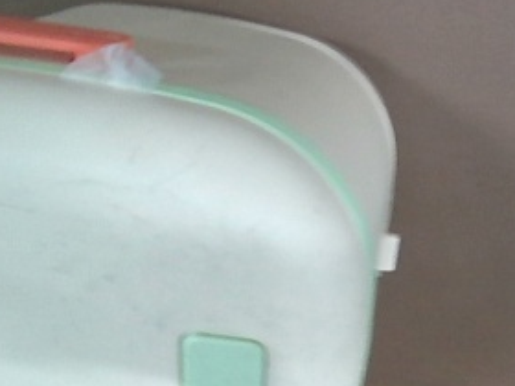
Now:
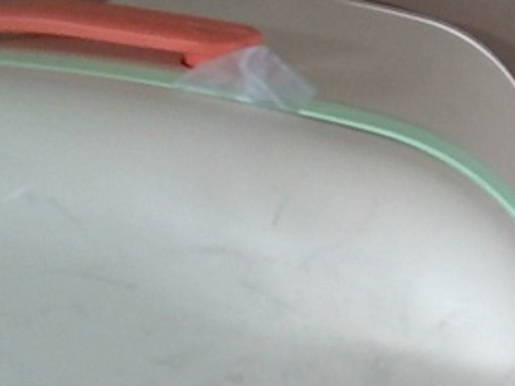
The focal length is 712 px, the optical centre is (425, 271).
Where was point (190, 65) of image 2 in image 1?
[73, 59]
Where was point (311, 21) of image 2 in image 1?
[195, 35]
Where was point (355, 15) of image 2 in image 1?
[237, 32]
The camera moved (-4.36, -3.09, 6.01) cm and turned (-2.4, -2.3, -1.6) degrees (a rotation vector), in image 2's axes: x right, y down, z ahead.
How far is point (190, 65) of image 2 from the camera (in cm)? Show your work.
Same point in image 1: (73, 59)
Lens distortion: small
With the camera's turn undone = (73, 59) rotated by (2.4, 2.3, 1.6) degrees = (110, 21)
Shift in x = 110 - 190 = -80 px
Pixels from centre = 110 - 425 = -315 px
Depth = (focal length × move right - pixels from centre × move ahead) / shift = (712 × (-4.36) - (-315) × 6.01) / (-80) = (-3104.32 - (-1893.15)) / (-80) = -1211.17 / (-80) = 15.1 cm
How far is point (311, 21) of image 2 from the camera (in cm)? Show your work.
Same point in image 1: (195, 35)
Lens distortion: small
With the camera's turn undone = (195, 35) rotated by (2.4, 2.3, 1.6) degrees = (230, -2)
Shift in x = 230 - 311 = -81 px
Pixels from centre = 230 - 425 = -195 px
Depth = (focal length × move right - pixels from centre × move ahead) / shift = (712 × (-4.36) - (-195) × 6.01) / (-81) = (-3104.32 - (-1171.95)) / (-81) = -1932.37 / (-81) = 23.9 cm
